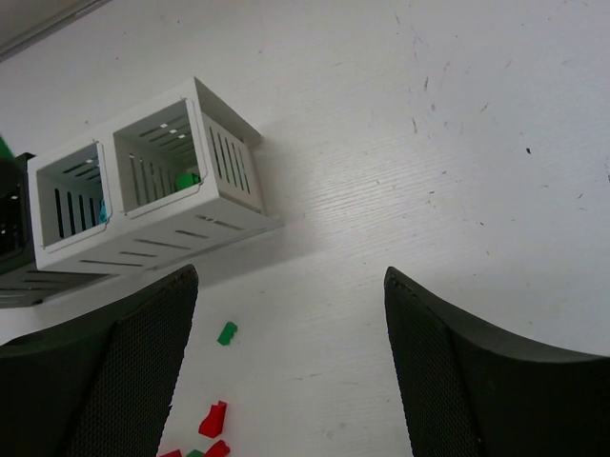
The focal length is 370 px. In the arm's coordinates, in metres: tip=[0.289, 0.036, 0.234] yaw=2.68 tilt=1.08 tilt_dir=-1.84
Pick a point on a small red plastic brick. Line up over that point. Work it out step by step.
Small red plastic brick: pixel (213, 424)
Going straight down, the gripper lands at: (376, 287)
Error right in the image ≈ -0.165 m
Error up in the image ≈ -0.139 m
Image right, in the arm's axes = (cos(yaw), sin(yaw)) = (cos(2.68), sin(2.68)) = (-0.895, 0.445)
Image up, in the arm's axes = (-sin(yaw), cos(yaw)) = (-0.445, -0.895)
Move = error right × image right + error up × image up = -0.165 × (-0.895, 0.445) + (-0.139) × (-0.445, -0.895) = (0.210, 0.051) m
Target = tip + move = (0.289, 0.036) + (0.210, 0.051) = (0.499, 0.087) m
Distance to move = √(0.210² + 0.051²) = 0.216 m
Already lined up (within 0.02 m)? 0.216 ≥ 0.02, so no
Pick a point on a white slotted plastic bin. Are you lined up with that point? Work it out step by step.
White slotted plastic bin: pixel (174, 133)
Going straight down, the gripper lands at: (376, 287)
Error right in the image ≈ -0.163 m
Error up in the image ≈ 0.135 m
Image right, in the arm's axes = (cos(yaw), sin(yaw)) = (cos(2.68), sin(2.68)) = (-0.895, 0.445)
Image up, in the arm's axes = (-sin(yaw), cos(yaw)) = (-0.445, -0.895)
Move = error right × image right + error up × image up = -0.163 × (-0.895, 0.445) + 0.135 × (-0.445, -0.895) = (0.086, -0.193) m
Target = tip + move = (0.289, 0.036) + (0.086, -0.193) = (0.375, -0.157) m
Distance to move = √(0.086² + (-0.193)²) = 0.211 m
Lined up (within 0.02 m)? 0.211 ≥ 0.02, so no
